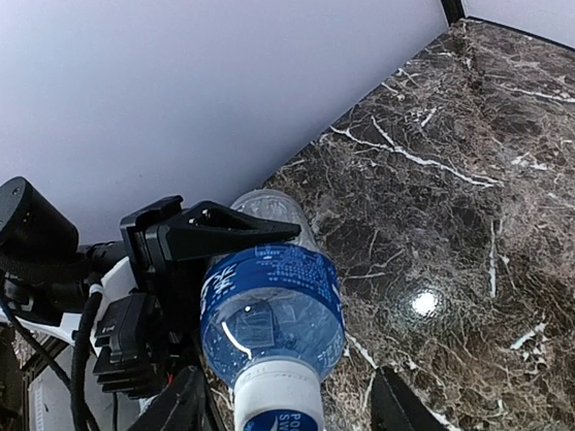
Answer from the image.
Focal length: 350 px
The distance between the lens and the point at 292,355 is 12.2 cm.
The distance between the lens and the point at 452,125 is 43.0 cm.
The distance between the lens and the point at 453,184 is 38.4 cm.
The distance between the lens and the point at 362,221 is 42.7 cm.
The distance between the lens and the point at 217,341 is 14.3 cm.
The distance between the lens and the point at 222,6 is 42.7 cm.
